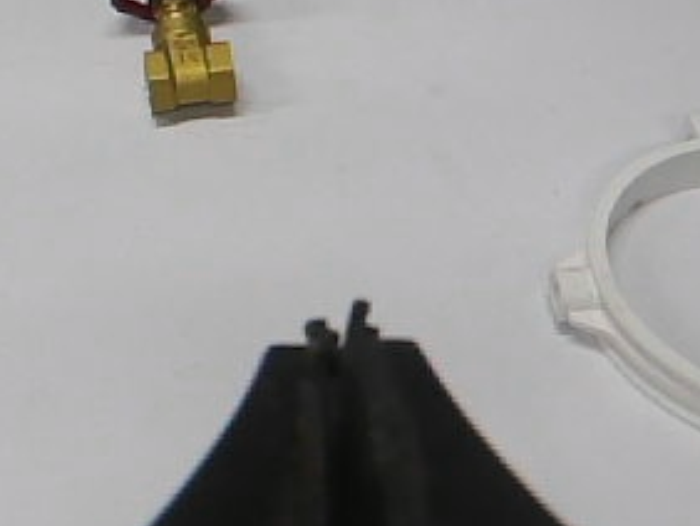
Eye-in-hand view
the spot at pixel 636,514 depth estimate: 37 cm.
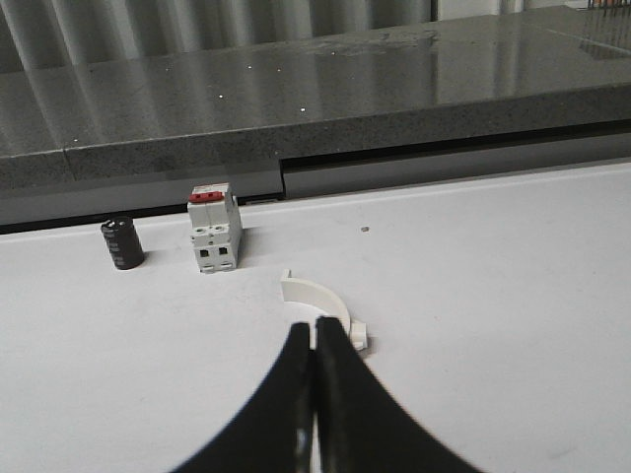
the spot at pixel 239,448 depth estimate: 7 cm.
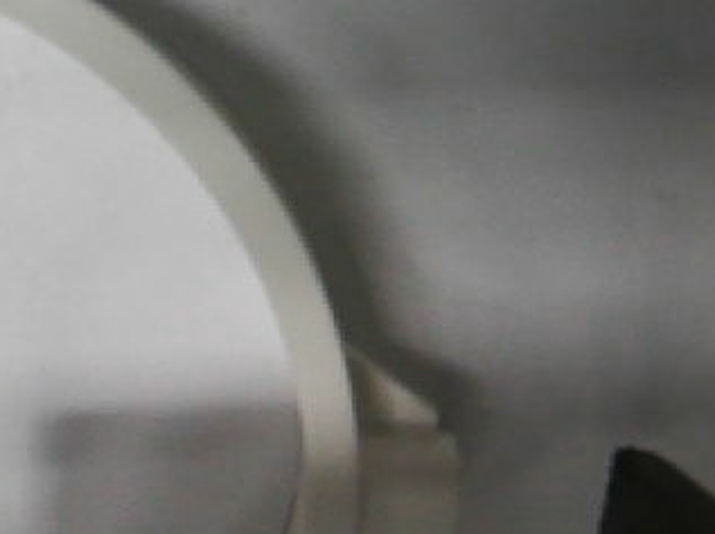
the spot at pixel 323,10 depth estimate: 13 cm.
